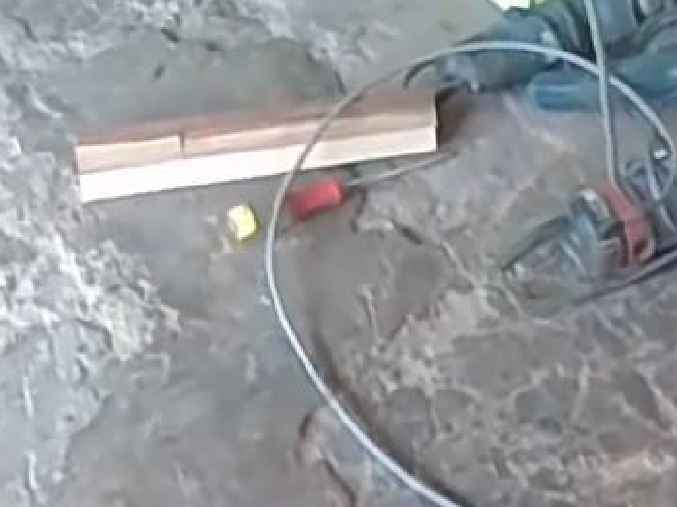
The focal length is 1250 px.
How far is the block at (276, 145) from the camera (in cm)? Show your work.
Endpoints: (76, 170), (438, 117)
True size ~ 33.4 cm
Apparent size = sqrt((438 - 76)**2 + (170 - 117)**2) = 366 px
Depth = focal length * true size / apparent size = 1250 * 33.4 / 366 = 114.1 cm
